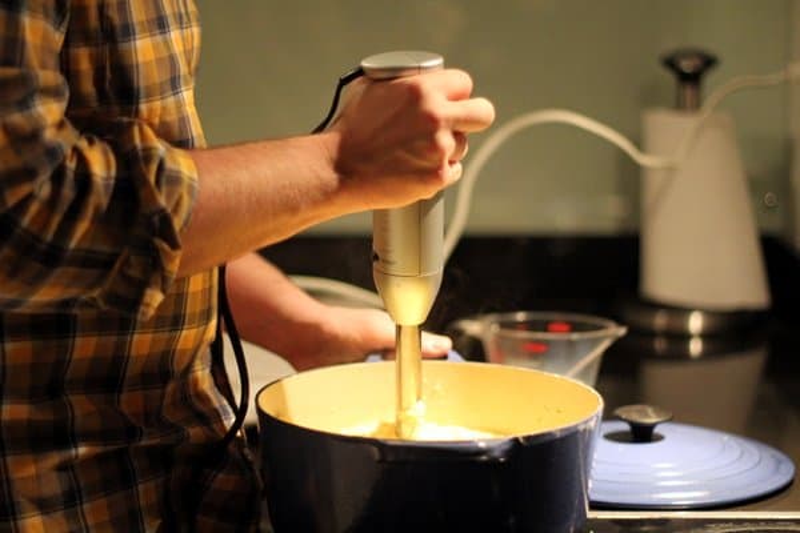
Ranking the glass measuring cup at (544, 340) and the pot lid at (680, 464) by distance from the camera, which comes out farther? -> The glass measuring cup
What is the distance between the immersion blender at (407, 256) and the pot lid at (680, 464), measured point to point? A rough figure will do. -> 0.4 meters
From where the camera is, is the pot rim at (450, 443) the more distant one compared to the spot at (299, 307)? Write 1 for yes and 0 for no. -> 0
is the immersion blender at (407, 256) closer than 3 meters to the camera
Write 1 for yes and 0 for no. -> 1
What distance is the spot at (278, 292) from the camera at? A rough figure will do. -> 2.1 meters
